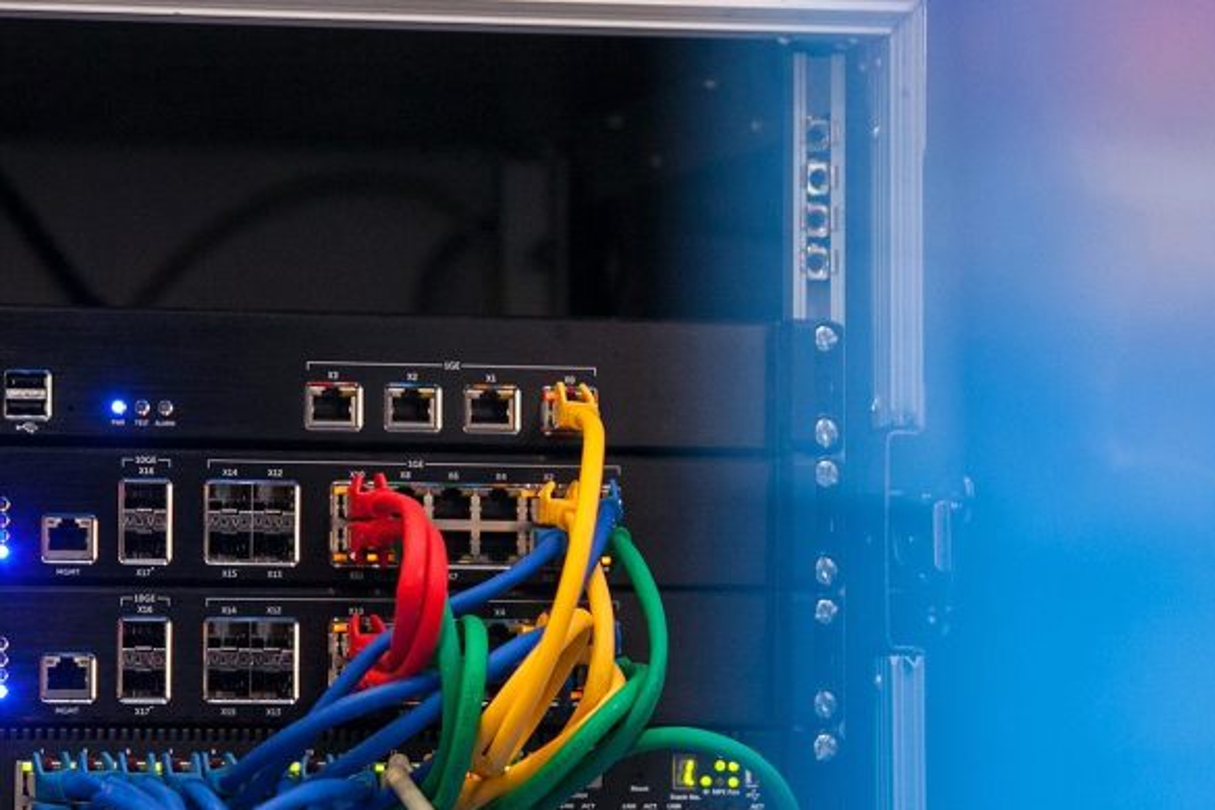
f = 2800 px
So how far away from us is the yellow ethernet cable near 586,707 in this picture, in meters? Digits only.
0.888
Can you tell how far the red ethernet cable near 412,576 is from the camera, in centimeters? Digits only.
86.6
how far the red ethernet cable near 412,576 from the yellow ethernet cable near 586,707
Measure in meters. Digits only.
0.070
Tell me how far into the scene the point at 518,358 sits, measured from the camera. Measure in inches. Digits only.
37.4
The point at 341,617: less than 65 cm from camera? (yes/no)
no
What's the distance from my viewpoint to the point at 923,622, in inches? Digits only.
37.6
